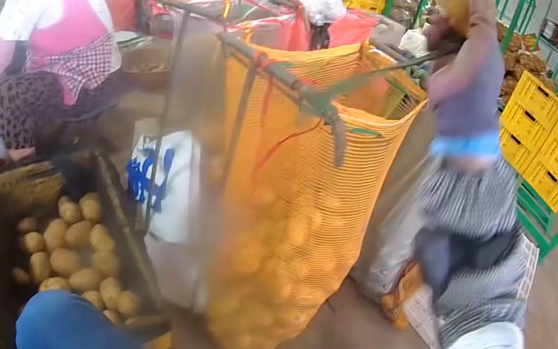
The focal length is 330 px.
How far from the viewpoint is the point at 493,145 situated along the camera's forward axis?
23.4 centimetres

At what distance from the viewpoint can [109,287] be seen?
0.75 m

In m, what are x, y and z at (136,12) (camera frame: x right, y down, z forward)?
(-1.119, -1.384, 2.311)

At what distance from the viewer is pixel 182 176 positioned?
75.9 centimetres

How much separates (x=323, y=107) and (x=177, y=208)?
21.91 inches

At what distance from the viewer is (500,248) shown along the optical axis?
24.9 centimetres

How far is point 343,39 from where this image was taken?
0.92 m

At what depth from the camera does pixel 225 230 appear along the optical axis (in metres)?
0.63

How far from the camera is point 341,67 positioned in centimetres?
65.5

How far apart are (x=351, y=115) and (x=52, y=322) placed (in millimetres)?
472

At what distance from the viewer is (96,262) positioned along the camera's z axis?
31.60 inches

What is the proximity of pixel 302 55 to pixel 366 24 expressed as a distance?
1.880 feet

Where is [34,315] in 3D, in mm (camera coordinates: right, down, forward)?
(-286, 166, 282)

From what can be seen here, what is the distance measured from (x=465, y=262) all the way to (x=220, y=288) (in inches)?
20.91

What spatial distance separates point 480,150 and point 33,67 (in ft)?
4.20

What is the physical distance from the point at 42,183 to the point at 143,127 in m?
0.64

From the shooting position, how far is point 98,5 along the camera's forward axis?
94.3 centimetres

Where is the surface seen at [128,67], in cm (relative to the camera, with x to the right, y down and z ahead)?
(-89.9, -68.2, 179.6)
